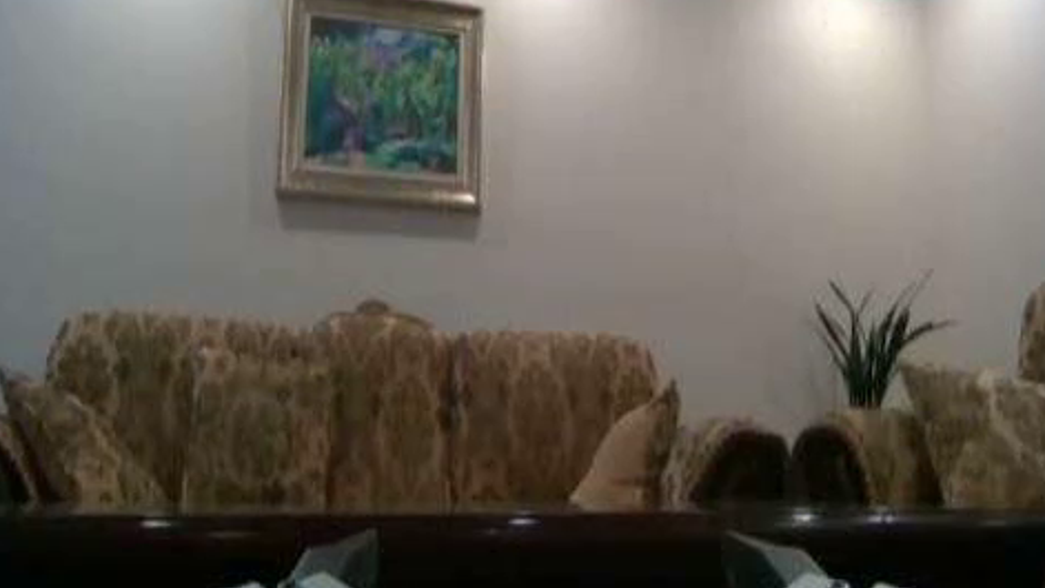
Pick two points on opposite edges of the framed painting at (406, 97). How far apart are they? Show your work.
True size ~ 76.4 cm
Opposite edges: (284, 90), (479, 102)
Size in the image = sqrt((479 - 284)**2 + (102 - 90)**2) = 195 px
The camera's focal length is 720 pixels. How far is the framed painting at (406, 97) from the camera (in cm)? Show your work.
Depth = focal length * true size / size in the image = 720 * 76.4 / 195 = 282.1 cm
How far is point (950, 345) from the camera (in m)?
3.184
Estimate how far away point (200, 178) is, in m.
2.683
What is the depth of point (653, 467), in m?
2.097
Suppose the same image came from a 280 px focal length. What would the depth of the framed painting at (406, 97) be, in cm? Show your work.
Depth = focal length * true size / size in the image = 280 * 76.4 / 195 = 109.7 cm
